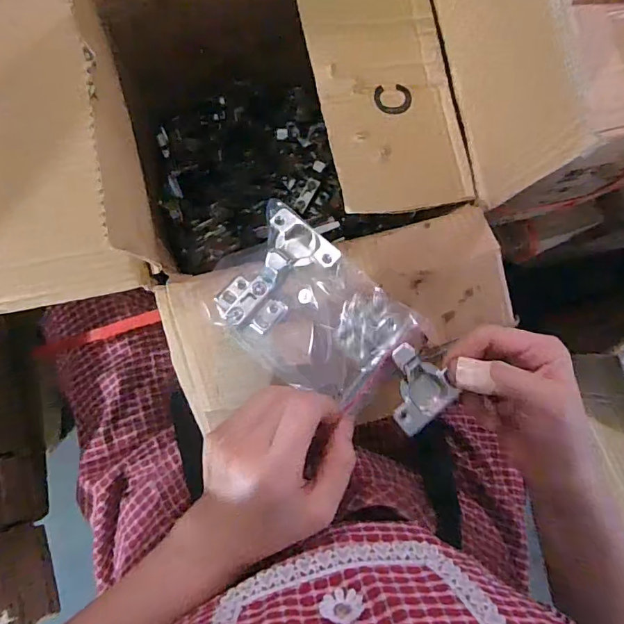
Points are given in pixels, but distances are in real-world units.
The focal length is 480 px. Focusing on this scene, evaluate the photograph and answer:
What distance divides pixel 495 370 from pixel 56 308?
46.6cm

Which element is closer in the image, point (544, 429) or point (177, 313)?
point (544, 429)

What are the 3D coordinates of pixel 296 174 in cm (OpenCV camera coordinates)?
(-1.9, -16.6, 57.7)

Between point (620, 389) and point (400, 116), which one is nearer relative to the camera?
point (400, 116)

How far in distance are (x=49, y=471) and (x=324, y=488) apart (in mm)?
509

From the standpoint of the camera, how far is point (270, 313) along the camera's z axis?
36.8cm

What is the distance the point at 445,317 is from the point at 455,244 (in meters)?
0.06

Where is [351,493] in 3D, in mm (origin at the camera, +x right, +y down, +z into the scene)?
(30, 141, 373)

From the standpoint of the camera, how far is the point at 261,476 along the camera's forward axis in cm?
27.9

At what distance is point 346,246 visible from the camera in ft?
1.25

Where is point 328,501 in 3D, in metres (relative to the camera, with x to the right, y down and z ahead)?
(0.010, 0.122, 0.308)

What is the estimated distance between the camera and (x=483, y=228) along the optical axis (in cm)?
38.9

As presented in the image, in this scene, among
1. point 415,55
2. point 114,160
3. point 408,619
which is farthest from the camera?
point 415,55

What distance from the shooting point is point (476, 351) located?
0.33 m

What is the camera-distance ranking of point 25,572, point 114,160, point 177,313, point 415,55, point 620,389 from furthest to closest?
1. point 620,389
2. point 25,572
3. point 415,55
4. point 177,313
5. point 114,160

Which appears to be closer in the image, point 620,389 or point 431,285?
point 431,285

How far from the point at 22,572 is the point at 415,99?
59.8cm

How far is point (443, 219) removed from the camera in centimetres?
39.1

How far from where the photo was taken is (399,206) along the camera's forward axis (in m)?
0.40

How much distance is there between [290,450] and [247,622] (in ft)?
0.33

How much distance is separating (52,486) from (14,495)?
148 mm

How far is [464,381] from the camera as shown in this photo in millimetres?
321

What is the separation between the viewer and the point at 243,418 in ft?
1.01
